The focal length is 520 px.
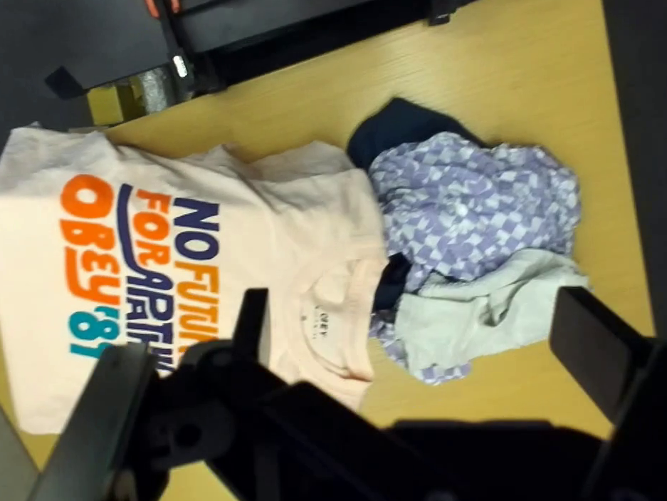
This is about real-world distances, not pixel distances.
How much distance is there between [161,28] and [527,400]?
0.644 metres

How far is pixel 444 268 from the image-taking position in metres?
0.558

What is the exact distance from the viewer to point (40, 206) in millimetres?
490

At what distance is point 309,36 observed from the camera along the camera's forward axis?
60.3 cm

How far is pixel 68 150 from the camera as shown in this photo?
54.0 cm

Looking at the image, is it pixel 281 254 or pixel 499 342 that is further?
pixel 499 342

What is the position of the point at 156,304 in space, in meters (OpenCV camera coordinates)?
(-0.181, 0.055, 0.530)

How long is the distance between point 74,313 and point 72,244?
2.98 inches

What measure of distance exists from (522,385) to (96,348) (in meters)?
0.545

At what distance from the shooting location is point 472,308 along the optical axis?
580mm

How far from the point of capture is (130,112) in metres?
1.036

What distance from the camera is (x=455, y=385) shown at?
723 millimetres

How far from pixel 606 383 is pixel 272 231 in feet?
1.282

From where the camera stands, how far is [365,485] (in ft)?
0.238

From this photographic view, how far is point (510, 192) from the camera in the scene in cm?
55.3

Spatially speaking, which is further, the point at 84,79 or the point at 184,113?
the point at 184,113

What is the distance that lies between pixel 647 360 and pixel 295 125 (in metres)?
0.549

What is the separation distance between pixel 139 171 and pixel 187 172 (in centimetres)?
4.5

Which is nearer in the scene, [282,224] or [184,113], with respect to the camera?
[282,224]

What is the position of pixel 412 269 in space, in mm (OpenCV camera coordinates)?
(86, 21, 574)

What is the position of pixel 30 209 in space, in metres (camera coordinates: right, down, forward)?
(-0.289, -0.039, 0.492)
